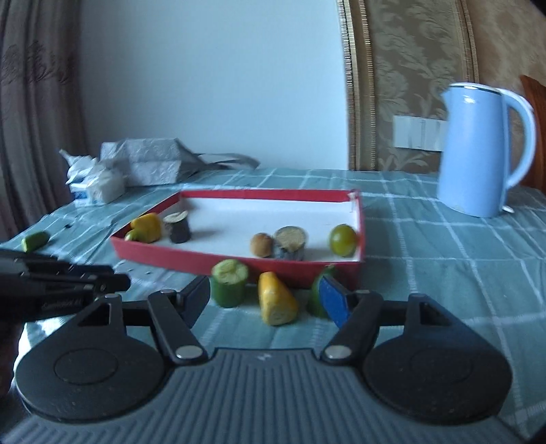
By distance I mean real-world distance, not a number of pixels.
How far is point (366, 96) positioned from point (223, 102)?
0.47m

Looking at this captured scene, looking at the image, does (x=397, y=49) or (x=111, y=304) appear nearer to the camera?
(x=111, y=304)

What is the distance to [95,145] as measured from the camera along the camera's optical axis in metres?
1.06

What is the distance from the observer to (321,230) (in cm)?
33.9

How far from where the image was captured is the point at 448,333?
0.05 m

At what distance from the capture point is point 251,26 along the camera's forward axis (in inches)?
25.96

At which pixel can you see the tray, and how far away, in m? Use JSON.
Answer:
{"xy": [261, 266], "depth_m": 0.236}

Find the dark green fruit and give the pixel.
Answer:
[317,296]

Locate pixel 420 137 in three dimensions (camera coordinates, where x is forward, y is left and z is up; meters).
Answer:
(0.579, -0.434, 0.221)

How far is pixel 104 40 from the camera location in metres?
0.81

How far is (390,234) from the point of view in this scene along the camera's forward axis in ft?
1.05

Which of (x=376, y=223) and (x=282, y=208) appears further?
(x=282, y=208)

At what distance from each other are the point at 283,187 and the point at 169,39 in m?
0.77

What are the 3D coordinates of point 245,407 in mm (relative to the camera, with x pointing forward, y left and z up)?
(40, 3, -37)

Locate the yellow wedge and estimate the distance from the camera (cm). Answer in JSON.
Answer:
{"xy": [275, 300], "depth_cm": 19.5}

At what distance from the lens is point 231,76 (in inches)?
29.70

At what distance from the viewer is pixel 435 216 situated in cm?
35.0

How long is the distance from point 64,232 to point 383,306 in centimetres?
57.5

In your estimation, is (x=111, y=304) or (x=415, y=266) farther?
(x=415, y=266)

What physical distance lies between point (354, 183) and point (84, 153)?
1278 mm
